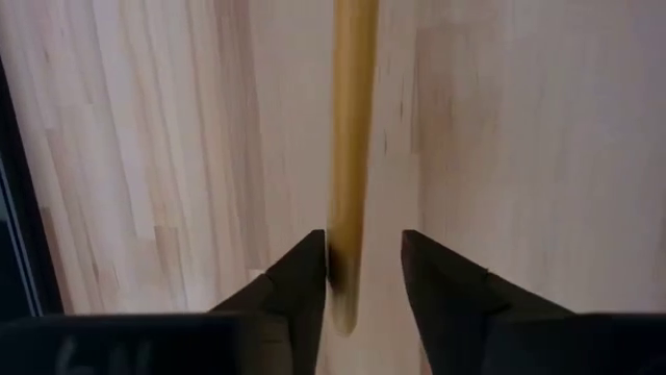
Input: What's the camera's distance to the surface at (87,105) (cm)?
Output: approximately 29.6 centimetres
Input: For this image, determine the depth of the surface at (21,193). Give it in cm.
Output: approximately 34.1 centimetres
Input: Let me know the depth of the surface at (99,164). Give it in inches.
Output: approximately 12.1 inches
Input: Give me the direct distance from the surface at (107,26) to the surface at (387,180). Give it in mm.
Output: approximately 256 millimetres
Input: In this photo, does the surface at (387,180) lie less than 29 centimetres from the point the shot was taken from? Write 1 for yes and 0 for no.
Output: 1
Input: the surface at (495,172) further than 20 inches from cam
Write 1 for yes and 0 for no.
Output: 0
